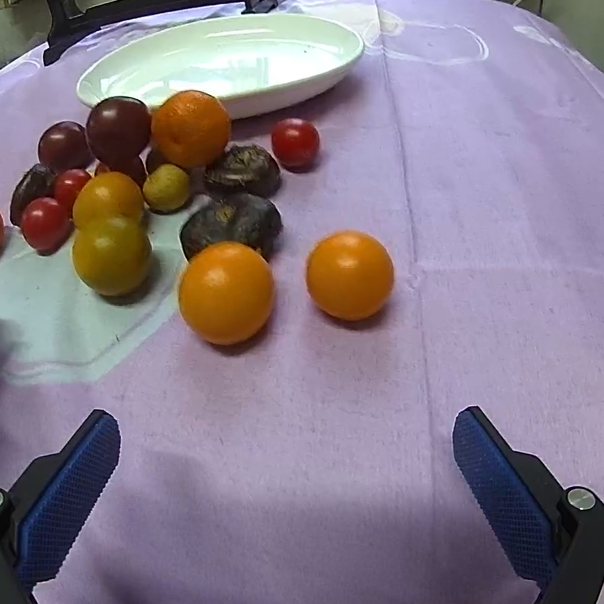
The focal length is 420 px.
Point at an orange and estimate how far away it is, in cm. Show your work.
Pixel: (227, 284)
Edges: (191, 328), (262, 258)
Size in the image = sqrt((262 - 191)^2 + (328 - 258)^2) = 100 px
Actual size: about 3.7 cm
Distance = focal length * actual size / size in the image = 420 * 3.7 / 100 = 15.5 cm
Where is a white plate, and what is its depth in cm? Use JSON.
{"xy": [265, 63], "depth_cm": 34.5}
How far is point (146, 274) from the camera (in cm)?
18.1
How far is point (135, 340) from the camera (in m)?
0.169
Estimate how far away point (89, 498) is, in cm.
8.6
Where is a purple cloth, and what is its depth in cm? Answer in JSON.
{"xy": [287, 539], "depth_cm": 11.5}
